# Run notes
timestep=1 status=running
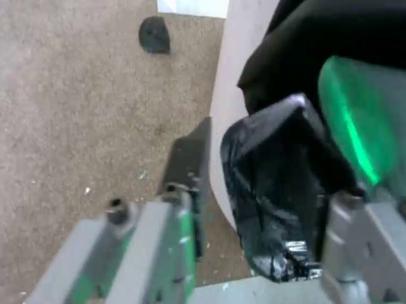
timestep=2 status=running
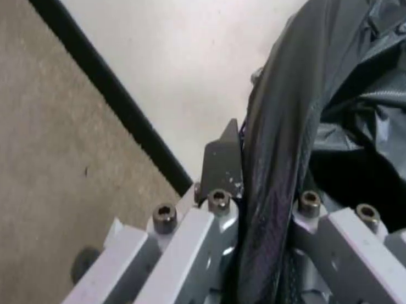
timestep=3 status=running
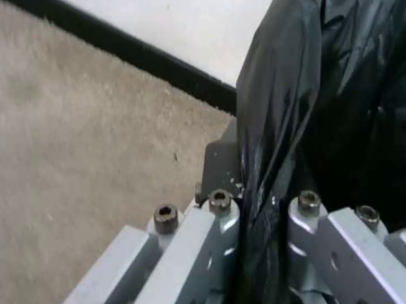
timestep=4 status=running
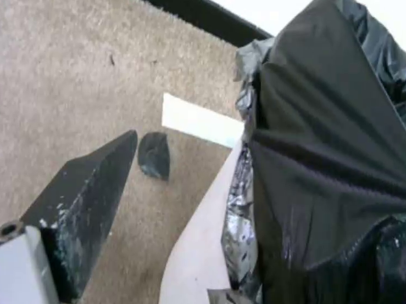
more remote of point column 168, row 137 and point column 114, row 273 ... point column 168, row 137
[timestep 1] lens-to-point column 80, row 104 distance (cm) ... 36
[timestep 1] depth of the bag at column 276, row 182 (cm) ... 12
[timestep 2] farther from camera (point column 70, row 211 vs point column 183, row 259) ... point column 70, row 211
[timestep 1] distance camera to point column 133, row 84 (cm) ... 39
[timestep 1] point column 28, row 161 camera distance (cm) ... 34
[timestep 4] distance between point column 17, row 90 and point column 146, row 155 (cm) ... 17
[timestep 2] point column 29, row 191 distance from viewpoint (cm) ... 45
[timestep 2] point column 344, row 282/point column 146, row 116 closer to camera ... point column 344, row 282
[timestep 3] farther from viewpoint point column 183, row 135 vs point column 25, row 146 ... point column 183, row 135
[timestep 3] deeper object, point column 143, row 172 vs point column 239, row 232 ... point column 143, row 172
